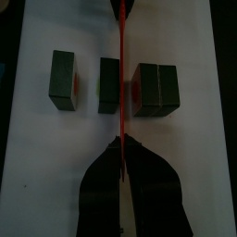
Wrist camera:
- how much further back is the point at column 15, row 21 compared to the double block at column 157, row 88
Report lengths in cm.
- I'd say 2.4 centimeters.
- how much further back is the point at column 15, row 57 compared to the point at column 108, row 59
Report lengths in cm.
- I'd say 2.4 centimeters.
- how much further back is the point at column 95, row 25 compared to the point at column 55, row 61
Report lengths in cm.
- I'd say 5.0 centimeters.
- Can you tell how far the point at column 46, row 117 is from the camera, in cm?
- It's roughly 15.2 centimeters from the lens.
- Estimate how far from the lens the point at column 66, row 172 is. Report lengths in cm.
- About 14.6 centimeters from the camera.
